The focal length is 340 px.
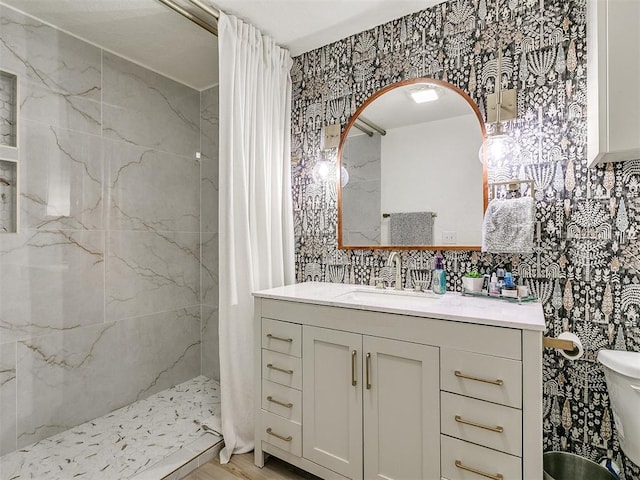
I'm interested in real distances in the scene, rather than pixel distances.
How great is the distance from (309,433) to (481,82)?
192cm

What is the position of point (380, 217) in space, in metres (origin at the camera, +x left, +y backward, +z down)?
(-0.36, -2.03, -0.13)

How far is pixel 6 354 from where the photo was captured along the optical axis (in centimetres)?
183

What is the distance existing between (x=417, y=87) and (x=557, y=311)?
1334mm

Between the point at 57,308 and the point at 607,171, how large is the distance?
9.65 ft

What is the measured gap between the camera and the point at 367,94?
2.08m

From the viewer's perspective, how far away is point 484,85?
1.72 metres

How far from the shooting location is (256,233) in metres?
2.07

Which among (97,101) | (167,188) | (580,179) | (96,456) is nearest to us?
(580,179)

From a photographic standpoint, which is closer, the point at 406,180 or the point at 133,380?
the point at 406,180

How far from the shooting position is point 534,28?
5.28ft

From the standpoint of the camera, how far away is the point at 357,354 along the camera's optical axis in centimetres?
148

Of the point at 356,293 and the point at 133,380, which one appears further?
the point at 133,380

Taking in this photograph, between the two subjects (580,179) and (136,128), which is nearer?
(580,179)

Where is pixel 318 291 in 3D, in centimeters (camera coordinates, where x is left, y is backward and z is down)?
(1, -187, 28)

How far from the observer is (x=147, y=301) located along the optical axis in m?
2.51

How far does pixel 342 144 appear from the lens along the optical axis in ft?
7.13

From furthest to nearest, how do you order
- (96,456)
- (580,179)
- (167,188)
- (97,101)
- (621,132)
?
1. (167,188)
2. (97,101)
3. (96,456)
4. (580,179)
5. (621,132)

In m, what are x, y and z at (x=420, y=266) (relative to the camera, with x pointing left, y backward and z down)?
(-0.56, -1.90, 0.15)

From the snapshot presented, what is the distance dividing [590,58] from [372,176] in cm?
109

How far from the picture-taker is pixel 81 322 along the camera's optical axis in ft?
7.05

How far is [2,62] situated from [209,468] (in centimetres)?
241

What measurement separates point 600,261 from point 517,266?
313 mm
